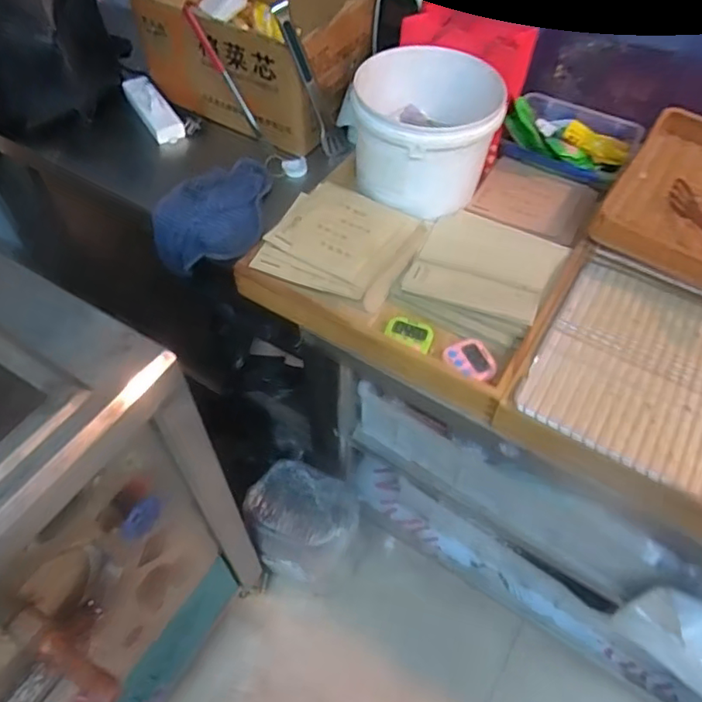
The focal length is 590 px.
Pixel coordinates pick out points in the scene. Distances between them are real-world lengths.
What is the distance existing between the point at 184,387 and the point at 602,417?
0.482m

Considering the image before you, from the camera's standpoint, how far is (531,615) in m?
1.233

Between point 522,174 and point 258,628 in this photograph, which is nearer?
point 522,174

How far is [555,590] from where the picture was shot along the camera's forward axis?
3.898 ft

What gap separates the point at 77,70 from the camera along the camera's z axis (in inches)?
41.23

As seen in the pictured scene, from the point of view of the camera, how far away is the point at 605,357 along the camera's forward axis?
71.4 cm

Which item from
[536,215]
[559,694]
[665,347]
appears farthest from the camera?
[559,694]

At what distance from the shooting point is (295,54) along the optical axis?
0.907 meters

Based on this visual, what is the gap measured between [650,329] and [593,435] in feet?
0.699

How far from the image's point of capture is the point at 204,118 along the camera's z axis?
1134 mm

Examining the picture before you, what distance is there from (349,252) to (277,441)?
26.83 inches

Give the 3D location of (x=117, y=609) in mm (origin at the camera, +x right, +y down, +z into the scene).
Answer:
(-323, 357, 810)

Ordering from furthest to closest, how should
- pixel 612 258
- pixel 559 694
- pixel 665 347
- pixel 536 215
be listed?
pixel 559 694
pixel 536 215
pixel 612 258
pixel 665 347

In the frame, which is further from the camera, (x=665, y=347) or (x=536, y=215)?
(x=536, y=215)

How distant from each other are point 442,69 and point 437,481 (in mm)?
694

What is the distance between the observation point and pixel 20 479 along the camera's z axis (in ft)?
1.804

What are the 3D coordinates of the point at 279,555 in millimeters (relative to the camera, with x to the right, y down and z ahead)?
(-141, 402, 1152)

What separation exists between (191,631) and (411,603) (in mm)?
480

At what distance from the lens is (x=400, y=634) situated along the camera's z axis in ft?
4.256

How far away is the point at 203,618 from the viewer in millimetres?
1141

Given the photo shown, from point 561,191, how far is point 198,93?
0.689m

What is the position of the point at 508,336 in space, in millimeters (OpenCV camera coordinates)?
(212, -19, 788)

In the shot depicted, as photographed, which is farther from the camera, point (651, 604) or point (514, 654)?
point (514, 654)
